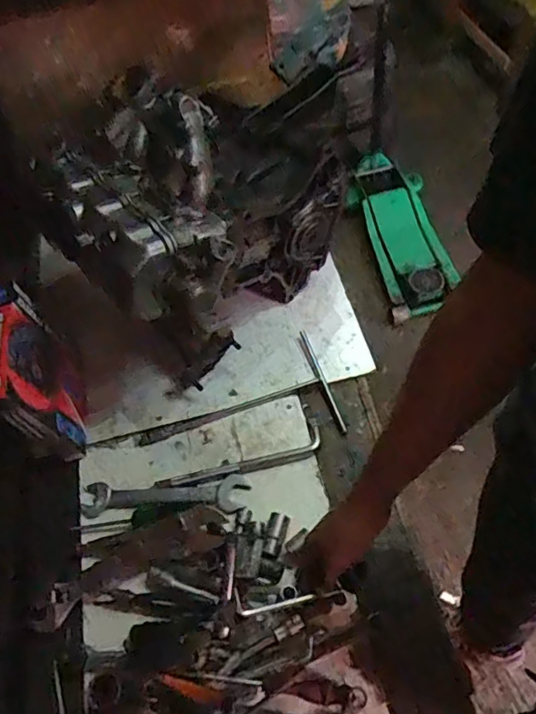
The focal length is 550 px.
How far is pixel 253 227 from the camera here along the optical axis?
2.630 feet

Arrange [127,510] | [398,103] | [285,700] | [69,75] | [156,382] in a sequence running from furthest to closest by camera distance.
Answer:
[398,103] → [69,75] → [156,382] → [127,510] → [285,700]

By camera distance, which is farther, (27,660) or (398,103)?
(398,103)

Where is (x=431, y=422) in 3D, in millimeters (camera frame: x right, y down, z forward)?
(162, 65, 548)

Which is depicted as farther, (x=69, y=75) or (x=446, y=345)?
(x=69, y=75)

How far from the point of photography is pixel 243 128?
89.3 centimetres

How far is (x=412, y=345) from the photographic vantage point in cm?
170.1

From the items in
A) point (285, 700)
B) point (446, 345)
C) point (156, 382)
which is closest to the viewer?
point (446, 345)

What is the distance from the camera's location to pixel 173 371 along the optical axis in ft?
3.062

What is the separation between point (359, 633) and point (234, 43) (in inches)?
43.06

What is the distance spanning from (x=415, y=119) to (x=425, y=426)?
181.2 cm

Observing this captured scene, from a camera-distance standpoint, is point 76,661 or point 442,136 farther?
point 442,136

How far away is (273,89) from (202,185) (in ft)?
1.993

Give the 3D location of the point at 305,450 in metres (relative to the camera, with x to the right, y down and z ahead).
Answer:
(0.056, 0.142, 0.836)

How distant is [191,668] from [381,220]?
1.555 metres

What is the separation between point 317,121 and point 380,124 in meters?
1.189

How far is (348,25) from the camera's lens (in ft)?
5.609

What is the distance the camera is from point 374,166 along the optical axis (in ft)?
6.502

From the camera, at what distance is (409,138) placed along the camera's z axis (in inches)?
80.36

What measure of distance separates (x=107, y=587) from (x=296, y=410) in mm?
370

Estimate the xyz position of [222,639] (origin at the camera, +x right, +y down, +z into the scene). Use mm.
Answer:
(-56, 351, 685)

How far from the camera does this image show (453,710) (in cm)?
63.8

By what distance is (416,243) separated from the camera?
6.038ft
